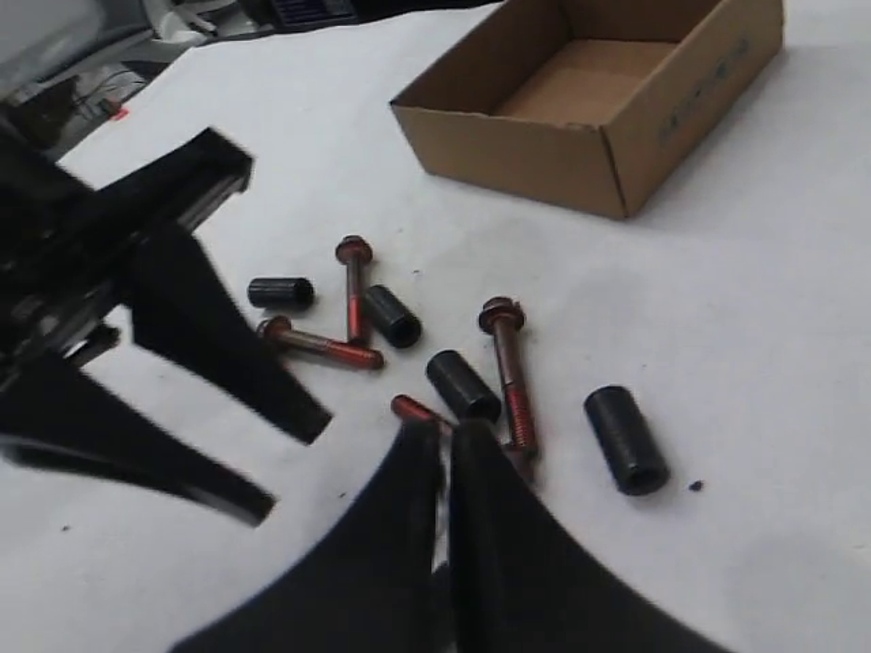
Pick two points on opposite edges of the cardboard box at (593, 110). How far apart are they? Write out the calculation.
Physical span ~ 18.6 cm
Edges: (392, 110), (728, 110)
Span in the image = 728 - 392 = 336 px
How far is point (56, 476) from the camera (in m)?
0.367
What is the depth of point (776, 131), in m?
0.335
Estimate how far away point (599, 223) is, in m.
0.337
